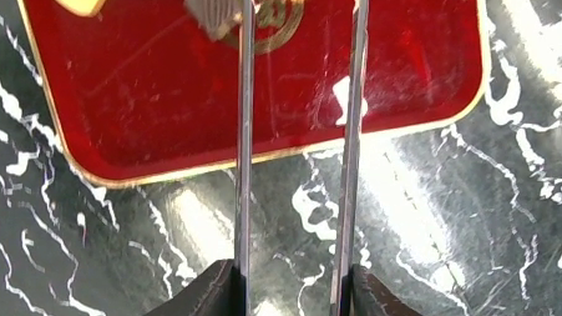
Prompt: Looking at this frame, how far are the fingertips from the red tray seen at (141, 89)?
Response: 0.183 meters in a straight line.

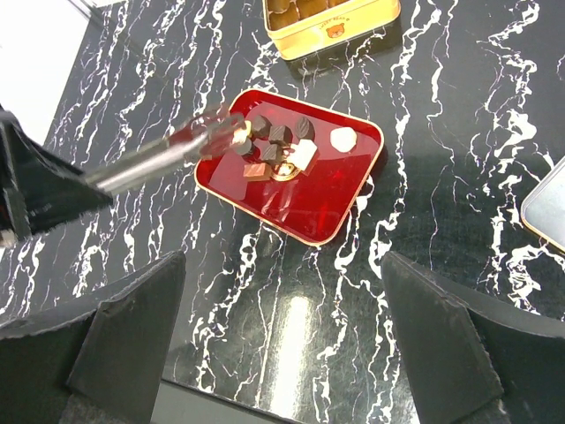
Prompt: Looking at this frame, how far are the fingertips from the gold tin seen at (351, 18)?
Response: 0.433 meters in a straight line.

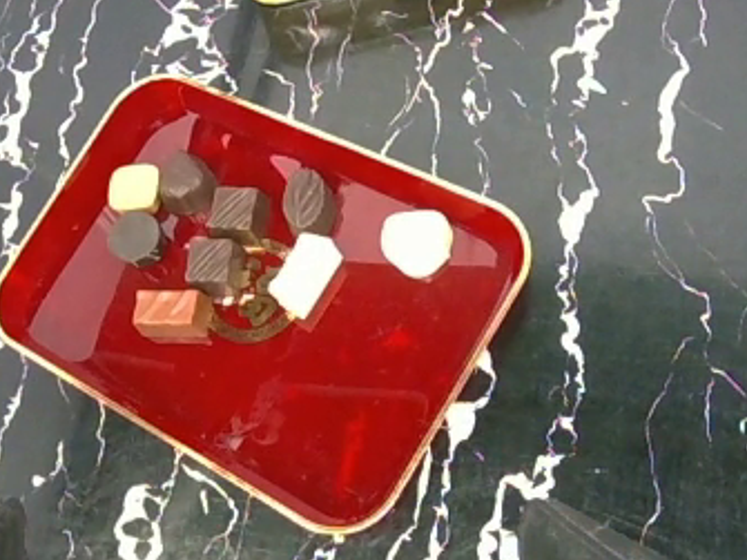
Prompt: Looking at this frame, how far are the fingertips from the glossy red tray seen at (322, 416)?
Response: 0.259 meters in a straight line.

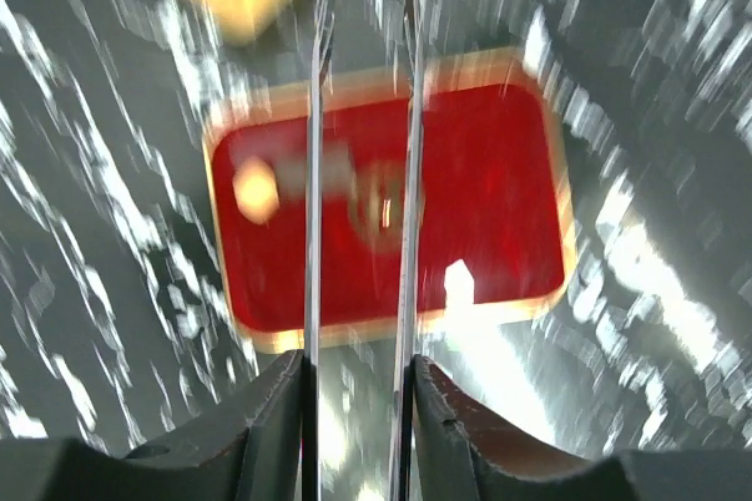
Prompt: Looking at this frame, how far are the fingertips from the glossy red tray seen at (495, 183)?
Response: 0.244 meters in a straight line.

